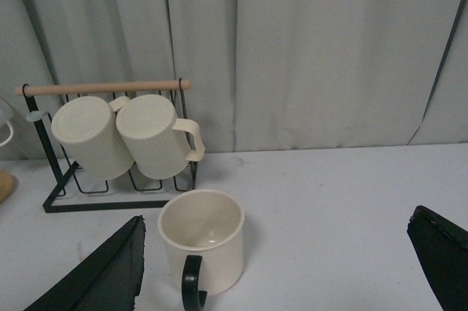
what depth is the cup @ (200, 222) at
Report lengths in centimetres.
41.8 centimetres
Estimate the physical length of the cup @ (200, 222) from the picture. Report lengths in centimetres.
11.9 centimetres
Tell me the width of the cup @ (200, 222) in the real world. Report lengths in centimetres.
8.0 centimetres
